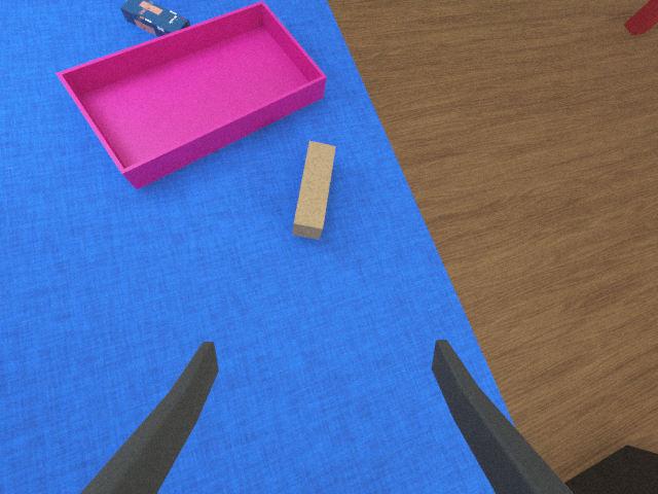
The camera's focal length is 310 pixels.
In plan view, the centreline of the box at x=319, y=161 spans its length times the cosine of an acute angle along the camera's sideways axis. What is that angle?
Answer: 82°
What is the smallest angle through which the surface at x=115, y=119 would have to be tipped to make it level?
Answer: 0°
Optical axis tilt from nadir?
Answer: 19°
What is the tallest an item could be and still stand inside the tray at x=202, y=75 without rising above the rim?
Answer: 3.6 cm
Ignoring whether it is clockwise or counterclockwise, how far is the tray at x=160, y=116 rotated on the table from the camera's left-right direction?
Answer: 37°
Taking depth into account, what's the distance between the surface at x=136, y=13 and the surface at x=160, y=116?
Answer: 17.5 cm
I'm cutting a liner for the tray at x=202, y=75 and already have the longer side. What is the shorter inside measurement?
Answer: 16.0 cm
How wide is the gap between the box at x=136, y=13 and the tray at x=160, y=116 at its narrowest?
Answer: 1.9 cm
